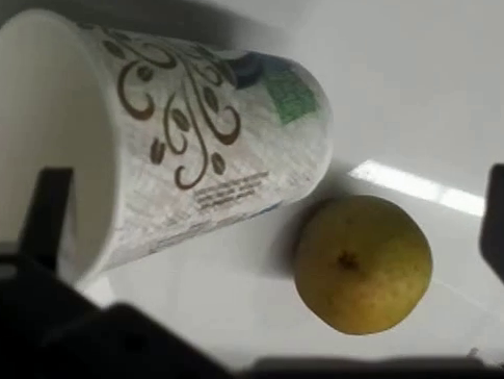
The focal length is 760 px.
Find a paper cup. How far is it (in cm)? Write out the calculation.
Position in the image: (207, 137)
Opposite edges: (123, 264), (169, 37)
Apparent span = sqrt((169 - 123)^2 + (264 - 37)^2) = 232 px
True span: about 7.5 cm
Depth = focal length * true span / apparent span = 760 * 7.5 / 232 = 24.6 cm
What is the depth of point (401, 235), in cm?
35.6
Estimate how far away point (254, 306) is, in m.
0.391
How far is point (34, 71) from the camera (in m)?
0.241
